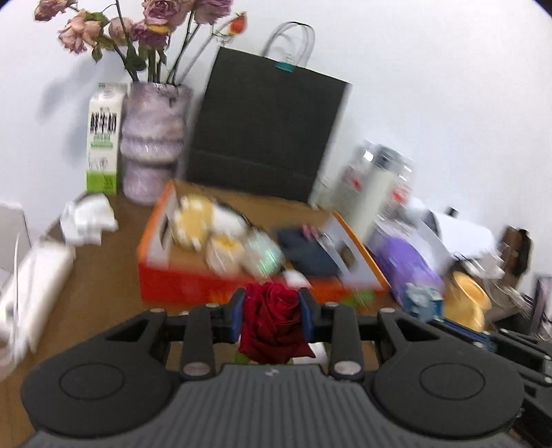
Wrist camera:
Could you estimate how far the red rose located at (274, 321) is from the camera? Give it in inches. 5.0
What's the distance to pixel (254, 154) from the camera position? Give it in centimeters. 45.7
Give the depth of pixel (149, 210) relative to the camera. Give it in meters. 0.455
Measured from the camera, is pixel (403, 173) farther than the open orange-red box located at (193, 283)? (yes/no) yes
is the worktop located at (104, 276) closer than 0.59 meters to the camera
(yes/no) yes
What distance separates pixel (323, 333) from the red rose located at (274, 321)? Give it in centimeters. 3.5
